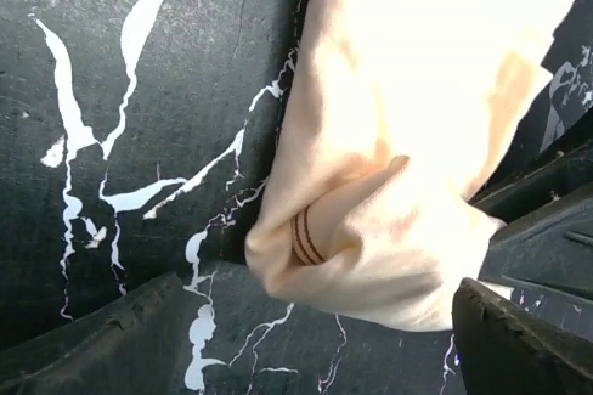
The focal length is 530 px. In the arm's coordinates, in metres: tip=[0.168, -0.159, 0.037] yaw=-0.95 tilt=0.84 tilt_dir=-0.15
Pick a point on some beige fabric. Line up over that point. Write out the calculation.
Beige fabric: at (439, 6)
Where the gripper would land: (306, 282)
Error right in the picture ~ 0.058 m
Error up in the picture ~ 0.078 m
Picture right, in the arm's axes = (cos(yaw), sin(yaw)) = (cos(-0.95), sin(-0.95)) = (0.582, -0.813)
Picture up, in the arm's axes = (-sin(yaw), cos(yaw)) = (0.813, 0.582)
Move = error right * picture right + error up * picture up = 0.058 * (0.582, -0.813) + 0.078 * (0.813, 0.582) = (0.097, -0.002) m
New position = tip + move = (0.168, -0.159) + (0.097, -0.002) = (0.265, -0.161) m
Distance to move = sqrt(0.097**2 + (-0.002)**2) = 0.097 m
Lined up already (within 0.02 m)? 0.097 >= 0.02, so no
